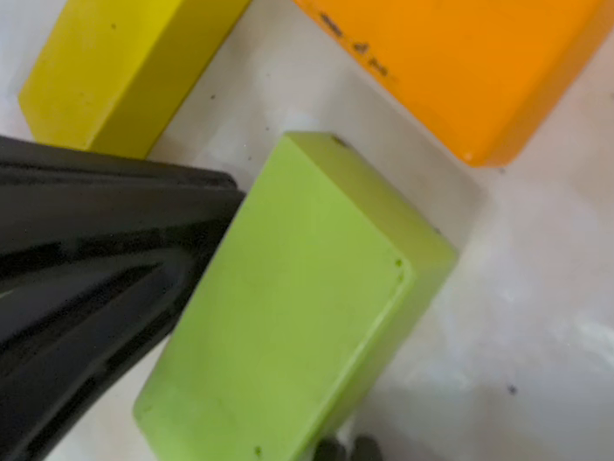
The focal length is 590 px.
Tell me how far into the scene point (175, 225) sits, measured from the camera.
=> About 10 cm.
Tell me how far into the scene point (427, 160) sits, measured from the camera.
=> About 9 cm.
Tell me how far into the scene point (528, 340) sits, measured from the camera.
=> About 8 cm.
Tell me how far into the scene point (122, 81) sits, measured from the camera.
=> About 12 cm.
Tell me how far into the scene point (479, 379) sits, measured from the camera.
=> About 9 cm.
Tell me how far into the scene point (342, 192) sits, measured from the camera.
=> About 8 cm.
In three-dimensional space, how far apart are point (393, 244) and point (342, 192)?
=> About 1 cm.
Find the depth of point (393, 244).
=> About 8 cm.
